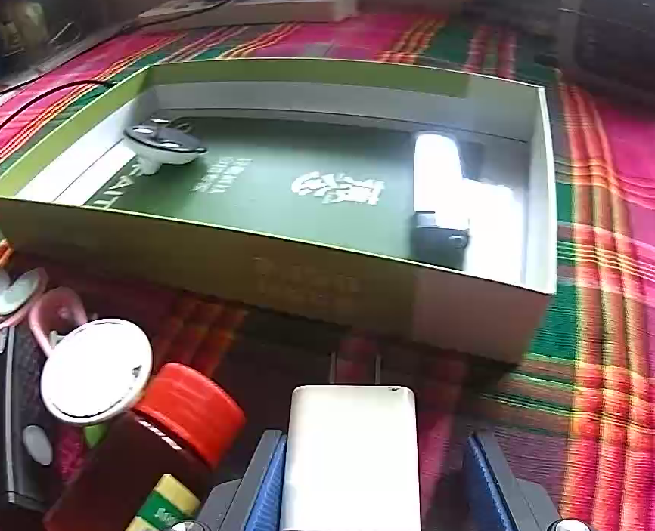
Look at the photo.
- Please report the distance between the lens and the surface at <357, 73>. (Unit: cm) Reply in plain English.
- The depth of the surface at <357, 73> is 23.9 centimeters.
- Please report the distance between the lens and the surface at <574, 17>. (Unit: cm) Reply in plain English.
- The depth of the surface at <574, 17> is 28.1 centimeters.
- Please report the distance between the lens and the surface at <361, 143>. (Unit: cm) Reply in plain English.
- The depth of the surface at <361, 143> is 23.5 centimeters.
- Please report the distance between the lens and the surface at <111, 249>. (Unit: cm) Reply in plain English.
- The depth of the surface at <111, 249> is 16.7 centimeters.
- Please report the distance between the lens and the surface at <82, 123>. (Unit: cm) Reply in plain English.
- The depth of the surface at <82, 123> is 23.4 centimeters.
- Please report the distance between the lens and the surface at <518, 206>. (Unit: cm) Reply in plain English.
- The depth of the surface at <518, 206> is 19.3 centimeters.
